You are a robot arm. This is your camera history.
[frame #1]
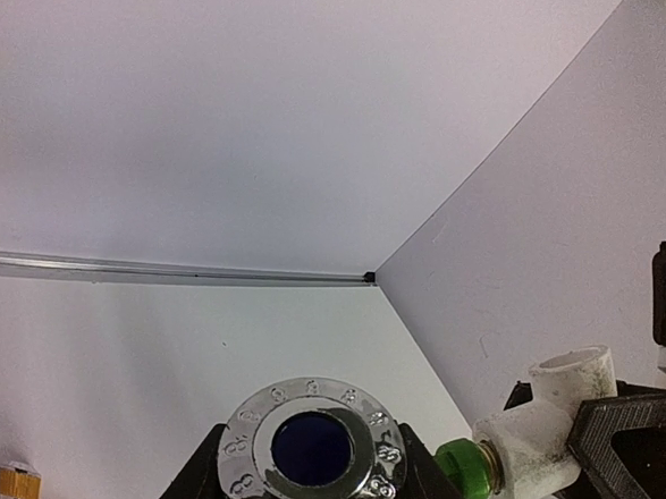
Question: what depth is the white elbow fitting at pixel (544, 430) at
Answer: Approximately 4.2 inches

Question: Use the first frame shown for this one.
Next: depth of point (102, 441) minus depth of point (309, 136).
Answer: Approximately -8.0 inches

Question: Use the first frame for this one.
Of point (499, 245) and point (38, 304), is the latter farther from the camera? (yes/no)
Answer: No

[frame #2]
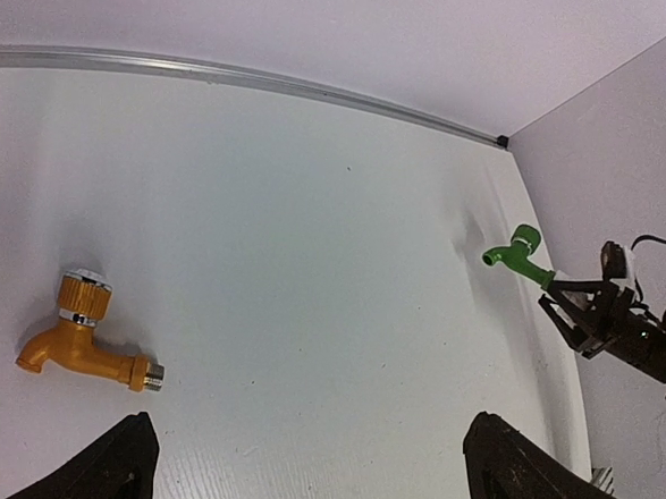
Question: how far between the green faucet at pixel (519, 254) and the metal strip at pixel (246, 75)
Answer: Approximately 16.2 inches

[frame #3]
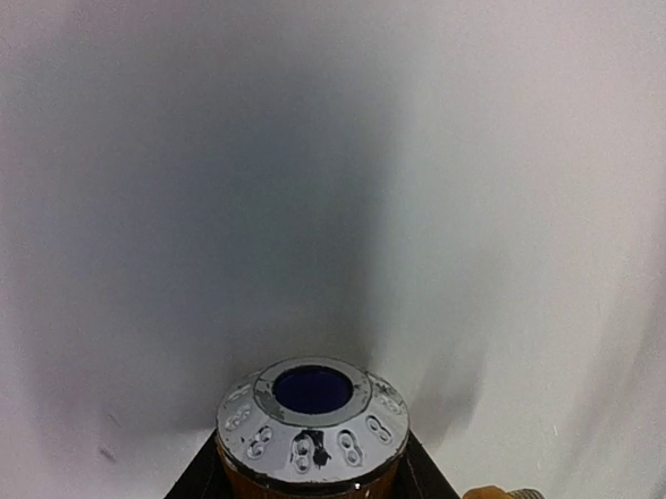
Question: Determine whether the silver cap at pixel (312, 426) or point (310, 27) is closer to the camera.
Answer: The silver cap at pixel (312, 426)

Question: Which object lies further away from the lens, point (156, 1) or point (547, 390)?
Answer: Point (547, 390)

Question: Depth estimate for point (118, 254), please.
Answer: Approximately 3.3 inches

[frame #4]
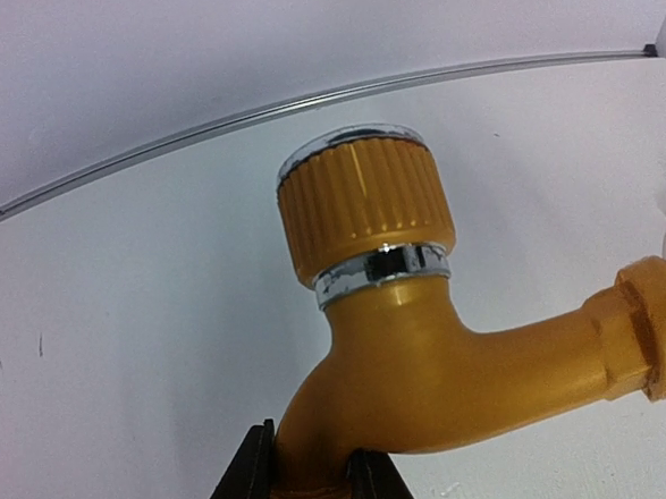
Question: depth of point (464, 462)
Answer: Approximately 8.6 inches

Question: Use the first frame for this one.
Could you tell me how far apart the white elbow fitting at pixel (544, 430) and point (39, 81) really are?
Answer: Approximately 16.9 inches

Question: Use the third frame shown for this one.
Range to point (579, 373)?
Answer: Approximately 6.0 inches

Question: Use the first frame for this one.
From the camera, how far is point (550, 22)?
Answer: Approximately 21.0 inches

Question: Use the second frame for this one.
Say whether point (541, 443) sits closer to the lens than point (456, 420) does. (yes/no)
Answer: No

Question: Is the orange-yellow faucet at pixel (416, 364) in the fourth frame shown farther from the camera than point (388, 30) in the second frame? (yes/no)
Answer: No

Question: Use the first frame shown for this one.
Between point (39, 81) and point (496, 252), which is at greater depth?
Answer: Point (496, 252)

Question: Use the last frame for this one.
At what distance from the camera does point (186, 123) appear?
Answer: Approximately 16.4 inches

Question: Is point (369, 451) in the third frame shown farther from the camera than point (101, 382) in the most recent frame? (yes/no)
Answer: No

